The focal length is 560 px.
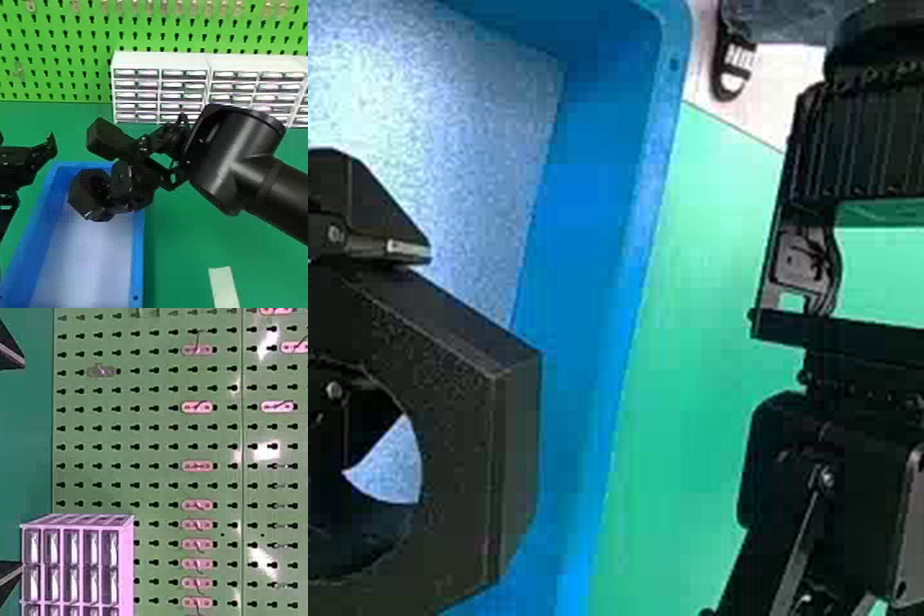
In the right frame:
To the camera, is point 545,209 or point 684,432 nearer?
point 545,209

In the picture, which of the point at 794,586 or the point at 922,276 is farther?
the point at 922,276

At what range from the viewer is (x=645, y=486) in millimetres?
447

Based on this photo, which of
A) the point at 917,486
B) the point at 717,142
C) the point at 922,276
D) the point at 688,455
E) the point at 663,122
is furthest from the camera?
the point at 922,276

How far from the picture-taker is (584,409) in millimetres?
285

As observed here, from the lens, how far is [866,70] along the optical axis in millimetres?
175

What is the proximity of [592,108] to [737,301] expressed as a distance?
23.6cm

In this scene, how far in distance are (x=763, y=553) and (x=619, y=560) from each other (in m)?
0.322

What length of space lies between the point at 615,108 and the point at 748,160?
0.207m

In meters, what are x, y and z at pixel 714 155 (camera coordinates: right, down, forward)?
(0.080, -0.123, 0.442)

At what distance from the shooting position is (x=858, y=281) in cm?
63.8

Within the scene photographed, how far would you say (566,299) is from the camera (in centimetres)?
30.7

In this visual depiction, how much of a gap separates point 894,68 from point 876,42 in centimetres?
1.2

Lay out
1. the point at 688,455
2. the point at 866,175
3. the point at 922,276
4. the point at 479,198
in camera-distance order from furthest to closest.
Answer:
the point at 922,276 → the point at 688,455 → the point at 479,198 → the point at 866,175

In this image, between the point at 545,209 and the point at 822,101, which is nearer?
the point at 822,101

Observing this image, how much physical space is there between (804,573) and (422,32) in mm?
298

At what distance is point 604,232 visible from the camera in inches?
11.37

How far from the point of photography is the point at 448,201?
1.024 ft

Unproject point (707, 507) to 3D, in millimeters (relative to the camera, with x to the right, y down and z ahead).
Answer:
(83, 180, 493)

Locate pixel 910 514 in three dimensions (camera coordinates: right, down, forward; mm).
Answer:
(76, 53, 137)

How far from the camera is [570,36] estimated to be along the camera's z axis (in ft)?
0.998

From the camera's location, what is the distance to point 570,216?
0.312m
